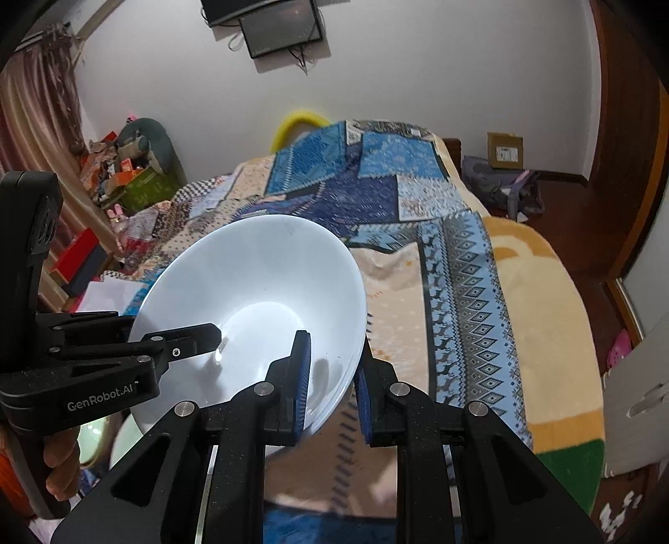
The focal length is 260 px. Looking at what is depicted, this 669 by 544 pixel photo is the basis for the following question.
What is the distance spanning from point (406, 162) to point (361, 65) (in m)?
0.985

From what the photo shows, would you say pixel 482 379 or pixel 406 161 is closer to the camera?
pixel 482 379

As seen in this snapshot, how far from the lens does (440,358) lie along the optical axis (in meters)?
0.215

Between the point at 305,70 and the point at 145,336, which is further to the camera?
the point at 305,70

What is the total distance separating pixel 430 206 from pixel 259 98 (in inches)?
52.49

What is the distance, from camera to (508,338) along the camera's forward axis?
0.198 m

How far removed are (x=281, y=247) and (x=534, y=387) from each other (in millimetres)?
239

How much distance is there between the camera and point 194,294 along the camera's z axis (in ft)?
0.536

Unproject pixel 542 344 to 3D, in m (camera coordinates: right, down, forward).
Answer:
(0.202, 0.062, 0.173)

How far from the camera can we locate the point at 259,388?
0.251ft

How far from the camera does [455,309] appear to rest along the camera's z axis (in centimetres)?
24.9

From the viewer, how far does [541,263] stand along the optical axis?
0.213m

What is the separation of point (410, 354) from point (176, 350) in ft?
0.650

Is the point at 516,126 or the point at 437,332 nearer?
the point at 437,332

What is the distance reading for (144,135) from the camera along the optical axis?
47.05 inches

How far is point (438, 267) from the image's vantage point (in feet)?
0.911

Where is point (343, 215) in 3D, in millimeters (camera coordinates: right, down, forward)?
(30, -109, 445)
